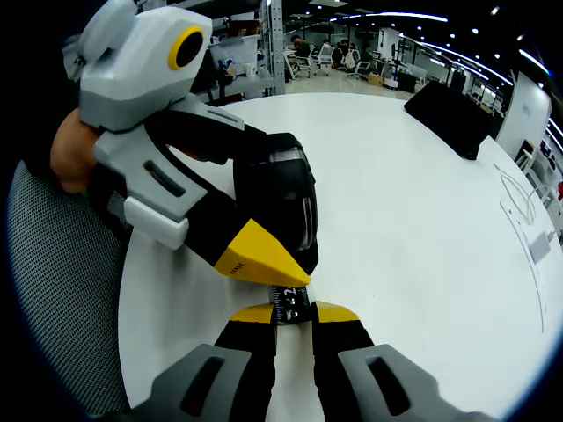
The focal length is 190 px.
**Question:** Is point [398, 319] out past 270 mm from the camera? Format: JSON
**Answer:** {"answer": false}

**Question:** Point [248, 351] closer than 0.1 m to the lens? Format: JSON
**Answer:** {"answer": true}

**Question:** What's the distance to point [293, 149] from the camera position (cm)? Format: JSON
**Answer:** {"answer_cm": 9.7}

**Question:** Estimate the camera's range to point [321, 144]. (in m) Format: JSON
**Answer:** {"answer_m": 0.245}

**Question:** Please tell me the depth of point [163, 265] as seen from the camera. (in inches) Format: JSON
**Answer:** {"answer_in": 5.7}

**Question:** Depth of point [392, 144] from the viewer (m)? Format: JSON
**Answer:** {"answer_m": 0.249}

